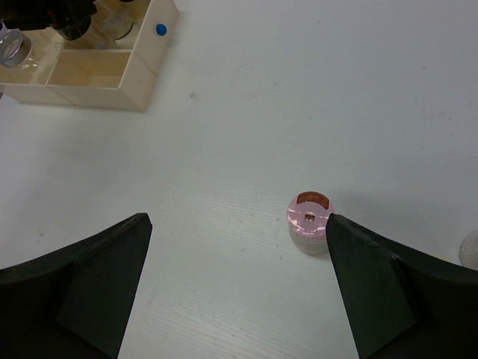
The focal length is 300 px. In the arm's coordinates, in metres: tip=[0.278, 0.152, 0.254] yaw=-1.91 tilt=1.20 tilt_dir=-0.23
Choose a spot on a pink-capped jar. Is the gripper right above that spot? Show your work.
Pink-capped jar: at (310, 221)
Where the gripper would land: (292, 256)
Error right in the picture ≈ 0.031 m
Error up in the picture ≈ 0.025 m
Picture right, in the arm's axes = (cos(yaw), sin(yaw)) = (cos(-1.91), sin(-1.91)) = (-0.333, -0.943)
Picture up, in the arm's axes = (-sin(yaw), cos(yaw)) = (0.943, -0.333)
Move = error right · picture right + error up · picture up = 0.031 · (-0.333, -0.943) + 0.025 · (0.943, -0.333) = (0.013, -0.038) m
Goal = tip + move = (0.278, 0.152) + (0.013, -0.038) = (0.291, 0.114) m
Distance to move = √(0.013² + (-0.038)²) = 0.040 m
Lined up (within 0.02 m)? 0.040 ≥ 0.02, so no
